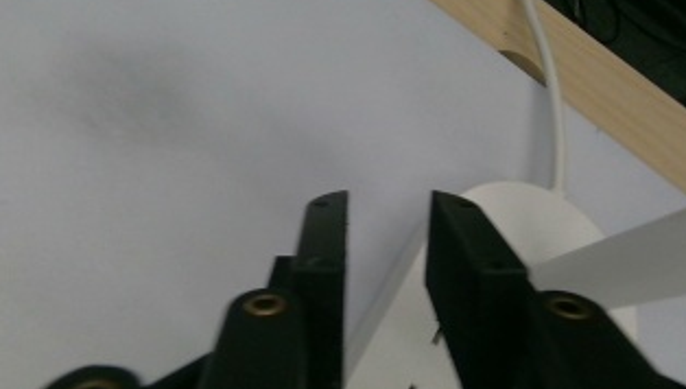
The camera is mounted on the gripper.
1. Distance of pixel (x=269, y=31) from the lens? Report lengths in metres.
0.242 m
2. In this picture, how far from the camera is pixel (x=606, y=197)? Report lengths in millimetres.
263 mm
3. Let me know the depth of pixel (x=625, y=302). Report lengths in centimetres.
14.9 cm
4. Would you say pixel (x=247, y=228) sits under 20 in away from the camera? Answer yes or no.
yes
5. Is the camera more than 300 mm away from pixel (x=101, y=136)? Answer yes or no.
no
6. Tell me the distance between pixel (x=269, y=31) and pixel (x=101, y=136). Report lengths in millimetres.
97 mm
